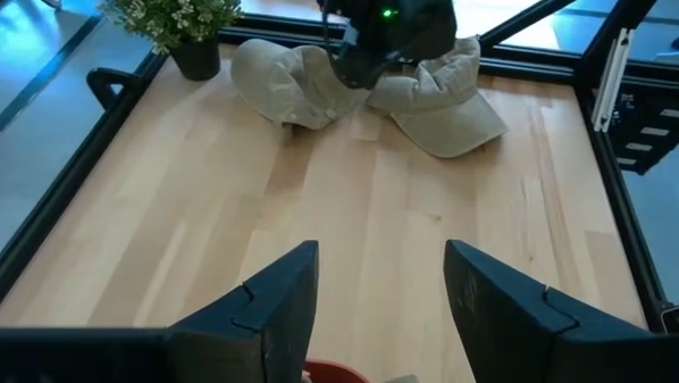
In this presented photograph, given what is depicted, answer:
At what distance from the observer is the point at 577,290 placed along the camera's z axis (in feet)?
1.407

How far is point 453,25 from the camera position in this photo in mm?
356

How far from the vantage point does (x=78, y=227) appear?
461 mm

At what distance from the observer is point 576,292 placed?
0.428 m

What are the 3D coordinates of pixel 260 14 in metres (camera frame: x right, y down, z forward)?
(-0.153, -0.344, 0.719)

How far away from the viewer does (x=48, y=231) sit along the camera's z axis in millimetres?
453

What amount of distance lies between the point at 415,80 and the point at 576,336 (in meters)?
0.556

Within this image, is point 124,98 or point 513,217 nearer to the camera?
point 513,217

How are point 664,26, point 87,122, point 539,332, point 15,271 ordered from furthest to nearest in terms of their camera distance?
1. point 664,26
2. point 87,122
3. point 15,271
4. point 539,332

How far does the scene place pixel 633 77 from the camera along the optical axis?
632mm

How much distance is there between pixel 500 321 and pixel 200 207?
0.463 metres

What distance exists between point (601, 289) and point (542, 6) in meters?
0.417

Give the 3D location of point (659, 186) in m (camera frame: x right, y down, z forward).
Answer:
(1.435, -0.021, 1.588)

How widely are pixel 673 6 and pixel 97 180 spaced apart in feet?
11.351

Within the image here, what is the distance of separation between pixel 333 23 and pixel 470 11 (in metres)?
0.296

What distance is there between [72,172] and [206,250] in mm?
215

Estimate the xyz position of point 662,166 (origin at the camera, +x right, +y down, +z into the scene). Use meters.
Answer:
(1.510, -0.117, 1.653)

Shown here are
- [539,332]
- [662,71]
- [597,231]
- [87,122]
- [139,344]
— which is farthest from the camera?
[87,122]

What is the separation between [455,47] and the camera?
597 mm

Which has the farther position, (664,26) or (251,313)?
(664,26)

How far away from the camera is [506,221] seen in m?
0.482

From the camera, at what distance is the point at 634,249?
45.6 cm

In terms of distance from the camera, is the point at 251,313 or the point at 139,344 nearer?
the point at 139,344
